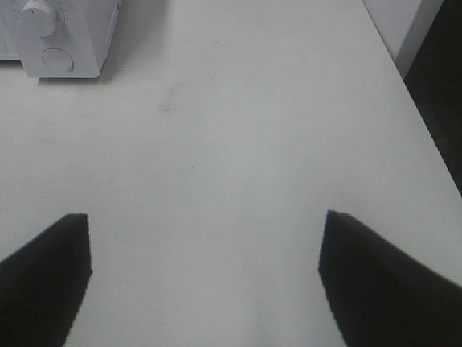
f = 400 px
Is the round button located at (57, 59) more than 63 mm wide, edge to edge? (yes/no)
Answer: No
